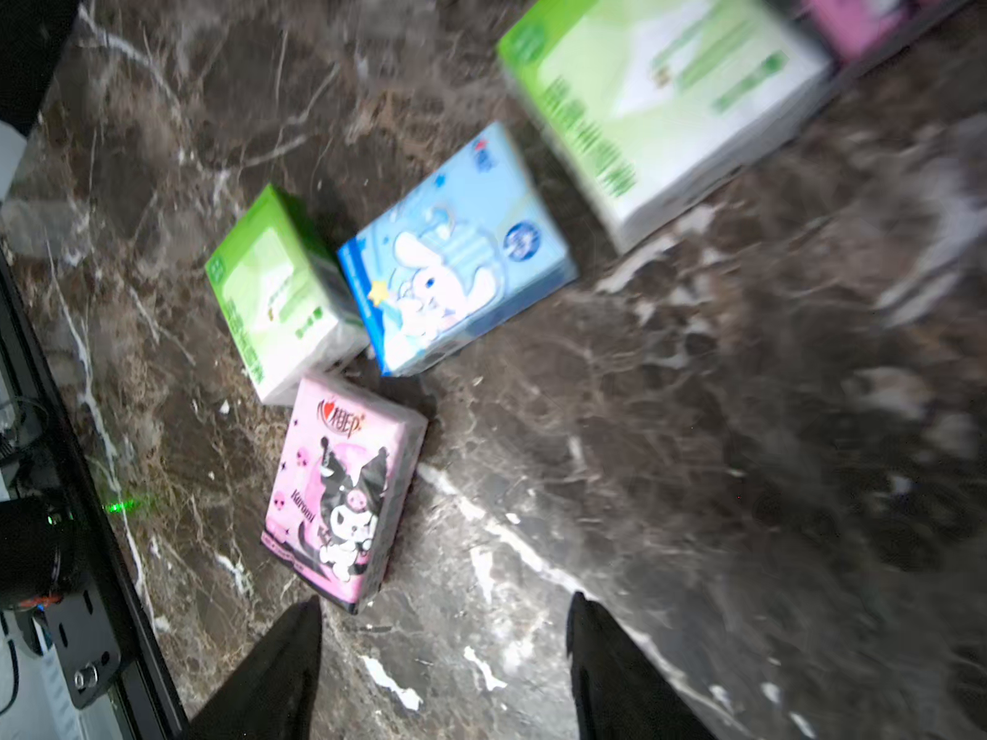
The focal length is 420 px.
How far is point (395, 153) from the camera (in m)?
0.181
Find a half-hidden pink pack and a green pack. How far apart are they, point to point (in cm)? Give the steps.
Half-hidden pink pack: at (353, 440), depth ≈ 15.1 cm
Green pack: at (282, 294), depth ≈ 16.8 cm
Offset in the image plane ≈ 6.2 cm
Depth offset = 16.8 − 15.1 = 1.7 cm
Straight-line distance = √(offset in the image plane² + depth offset²) = √(6.2² + 1.7²) = 6.4 cm
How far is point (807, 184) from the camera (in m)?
0.119
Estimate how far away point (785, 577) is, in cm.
11.9
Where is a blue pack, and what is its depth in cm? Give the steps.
Position in the image: (464, 255)
Opposite edges: (359, 306), (538, 198)
Span in pixels = √((538 − 359)² + (306 − 198)²) = 209 px
True span ≈ 7.0 cm
Depth = focal length × true span / span in pixels = 420 × 7.0 / 209 = 14.1 cm
